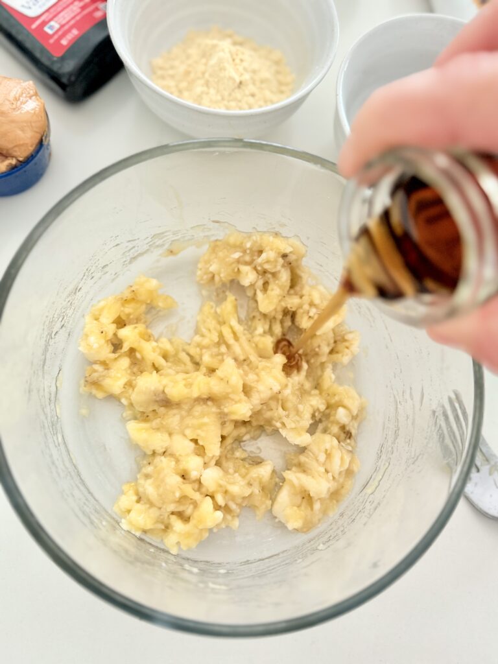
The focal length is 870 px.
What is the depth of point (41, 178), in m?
0.421
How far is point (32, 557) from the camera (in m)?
0.380
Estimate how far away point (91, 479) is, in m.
0.382
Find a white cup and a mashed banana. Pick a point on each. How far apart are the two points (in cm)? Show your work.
White cup: pixel (388, 60), depth ≈ 43.1 cm
Mashed banana: pixel (228, 397), depth ≈ 37.4 cm
Offset in the image plane ≈ 18.0 cm
Depth offset = 43.1 − 37.4 = 5.7 cm
Total distance = √(offset in the image plane² + depth offset²) = √(18.0² + 5.7²) = 18.9 cm
